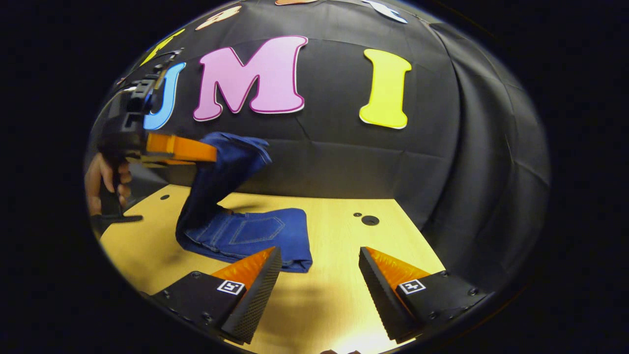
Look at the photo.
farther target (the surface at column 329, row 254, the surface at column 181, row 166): the surface at column 181, row 166
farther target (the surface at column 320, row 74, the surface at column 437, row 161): the surface at column 437, row 161
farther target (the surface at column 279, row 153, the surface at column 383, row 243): the surface at column 279, row 153
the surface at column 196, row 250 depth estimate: 26.1 cm
